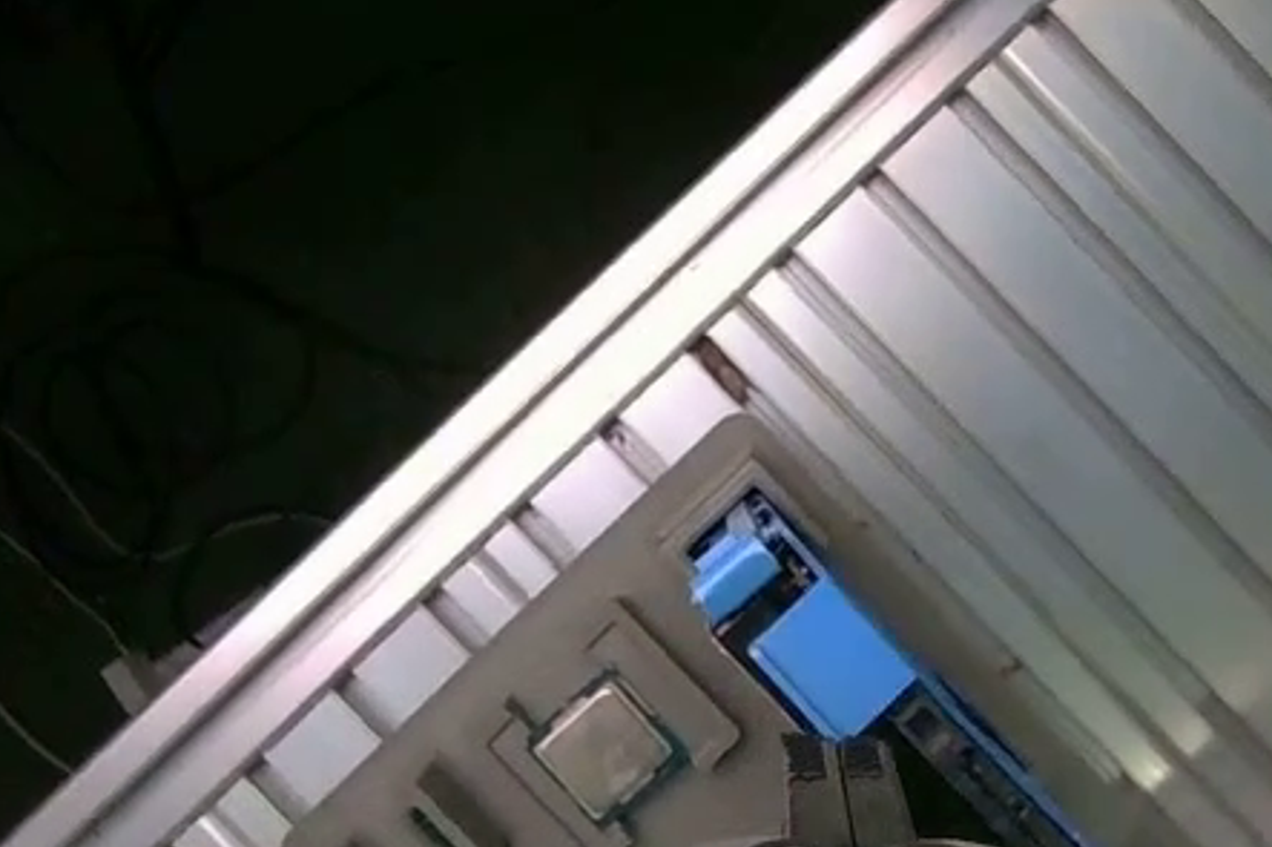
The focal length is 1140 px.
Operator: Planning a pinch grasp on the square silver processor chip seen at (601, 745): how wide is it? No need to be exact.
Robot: About 3 cm
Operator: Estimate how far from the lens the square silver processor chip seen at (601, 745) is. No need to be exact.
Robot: About 35 cm
